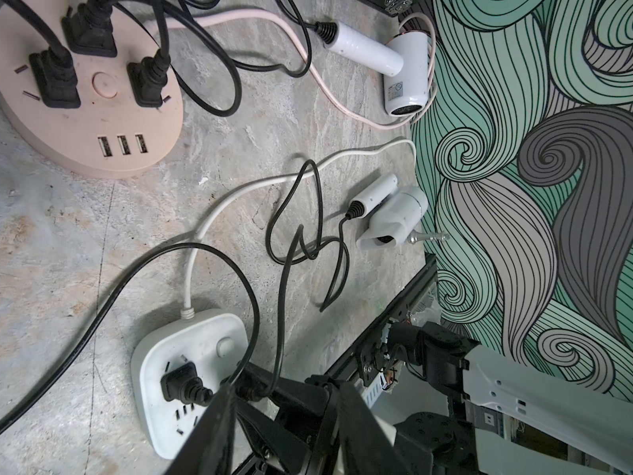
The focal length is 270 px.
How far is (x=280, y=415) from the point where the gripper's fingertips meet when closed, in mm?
181

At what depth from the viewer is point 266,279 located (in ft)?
1.015

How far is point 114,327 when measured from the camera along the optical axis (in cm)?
19.2

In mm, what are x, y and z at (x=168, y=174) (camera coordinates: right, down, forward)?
(-133, -52, 226)

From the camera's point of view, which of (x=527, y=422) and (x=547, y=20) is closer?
(x=527, y=422)

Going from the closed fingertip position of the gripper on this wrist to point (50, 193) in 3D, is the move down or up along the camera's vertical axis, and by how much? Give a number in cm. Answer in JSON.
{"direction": "up", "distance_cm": 8.1}

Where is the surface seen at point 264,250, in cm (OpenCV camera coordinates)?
(-6.2, 1.5, 30.9)

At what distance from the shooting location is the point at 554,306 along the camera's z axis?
2.080ft

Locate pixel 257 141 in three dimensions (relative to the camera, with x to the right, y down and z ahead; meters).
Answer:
(-0.069, -0.103, 0.303)

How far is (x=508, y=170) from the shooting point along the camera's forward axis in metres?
0.610

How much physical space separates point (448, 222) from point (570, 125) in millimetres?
261

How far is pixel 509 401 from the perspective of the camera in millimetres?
350

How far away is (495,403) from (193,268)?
398 millimetres

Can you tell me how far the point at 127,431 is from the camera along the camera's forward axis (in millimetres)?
198

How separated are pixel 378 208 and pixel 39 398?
469mm

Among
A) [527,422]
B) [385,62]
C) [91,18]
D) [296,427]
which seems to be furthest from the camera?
[385,62]

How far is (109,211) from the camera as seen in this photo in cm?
19.1

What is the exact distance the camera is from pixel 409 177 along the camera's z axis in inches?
24.48

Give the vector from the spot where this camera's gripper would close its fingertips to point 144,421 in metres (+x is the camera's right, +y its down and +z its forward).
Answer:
(-0.123, 0.082, 0.097)

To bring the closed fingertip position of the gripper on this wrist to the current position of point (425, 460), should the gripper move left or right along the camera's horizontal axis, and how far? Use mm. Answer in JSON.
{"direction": "right", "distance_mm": 75}

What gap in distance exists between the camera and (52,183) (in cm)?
16.5

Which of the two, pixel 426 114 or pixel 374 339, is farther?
pixel 426 114

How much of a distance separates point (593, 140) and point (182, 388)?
729 millimetres

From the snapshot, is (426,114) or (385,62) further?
(426,114)

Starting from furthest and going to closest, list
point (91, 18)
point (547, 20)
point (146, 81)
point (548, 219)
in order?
point (548, 219) → point (547, 20) → point (146, 81) → point (91, 18)

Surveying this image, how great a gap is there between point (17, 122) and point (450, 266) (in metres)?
0.799

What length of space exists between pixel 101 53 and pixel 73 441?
10.11 inches
